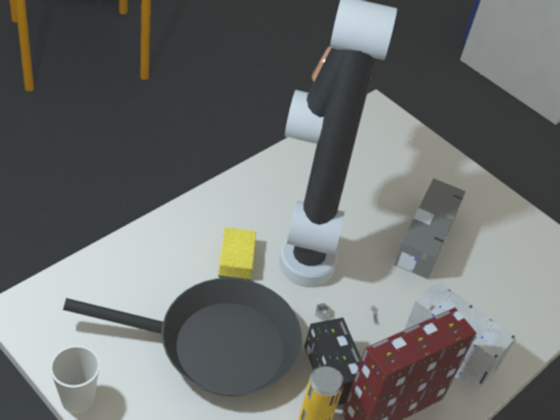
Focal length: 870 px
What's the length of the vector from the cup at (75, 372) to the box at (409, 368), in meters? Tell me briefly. It's about 0.53 m.
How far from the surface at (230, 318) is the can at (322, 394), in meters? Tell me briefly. My estimate is 0.29 m.
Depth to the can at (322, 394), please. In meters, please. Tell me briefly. Depth: 1.32 m.
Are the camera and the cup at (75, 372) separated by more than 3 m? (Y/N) N
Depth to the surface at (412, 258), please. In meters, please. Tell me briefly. About 1.66 m from the camera.
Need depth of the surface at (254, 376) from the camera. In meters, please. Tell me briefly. I'd estimate 1.48 m.
